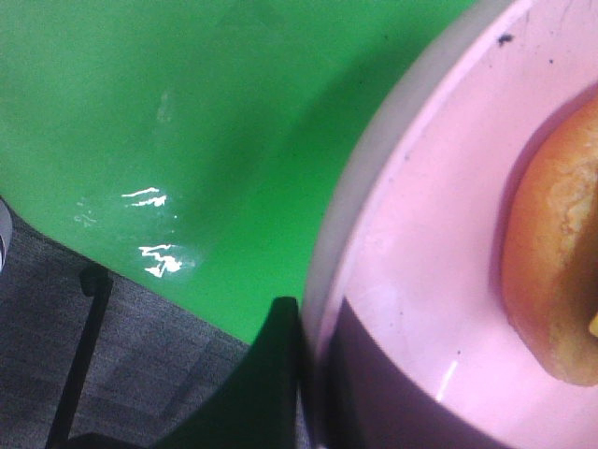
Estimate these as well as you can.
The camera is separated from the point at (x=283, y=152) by 21.4 cm.
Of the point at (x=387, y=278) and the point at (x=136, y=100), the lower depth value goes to the point at (x=387, y=278).
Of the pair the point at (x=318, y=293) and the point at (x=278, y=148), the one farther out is the point at (x=278, y=148).
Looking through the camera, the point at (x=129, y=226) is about 19.6 cm away.
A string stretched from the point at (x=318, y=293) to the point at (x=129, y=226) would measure 12.5 cm.
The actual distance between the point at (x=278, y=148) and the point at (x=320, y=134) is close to 2.1 cm.
